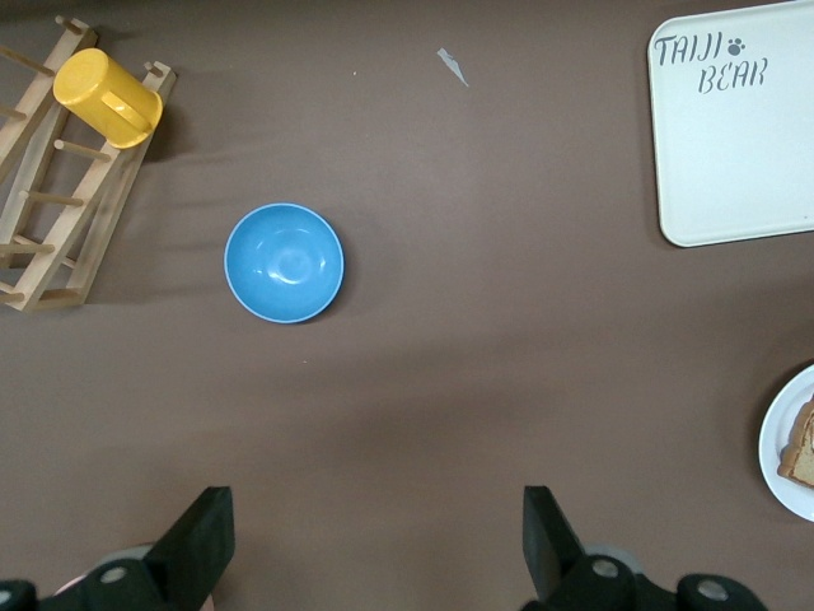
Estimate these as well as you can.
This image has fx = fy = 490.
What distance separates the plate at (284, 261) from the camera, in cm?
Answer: about 58.9 centimetres
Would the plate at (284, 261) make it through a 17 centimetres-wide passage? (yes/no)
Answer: yes
